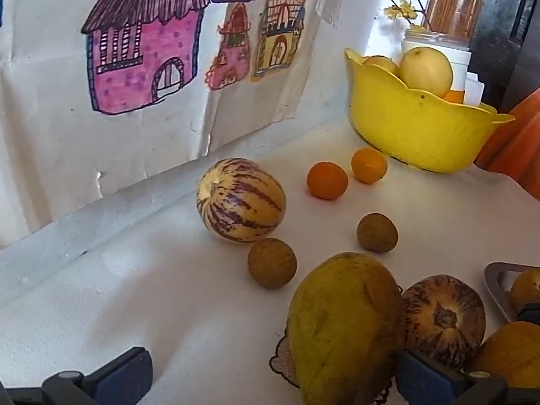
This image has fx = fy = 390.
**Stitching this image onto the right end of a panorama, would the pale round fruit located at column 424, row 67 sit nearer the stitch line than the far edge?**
no

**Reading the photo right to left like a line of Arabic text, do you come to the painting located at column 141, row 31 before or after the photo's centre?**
after

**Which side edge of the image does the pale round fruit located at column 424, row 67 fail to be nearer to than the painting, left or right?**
left

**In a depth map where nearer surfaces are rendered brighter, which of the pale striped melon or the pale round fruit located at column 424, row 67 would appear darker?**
the pale round fruit

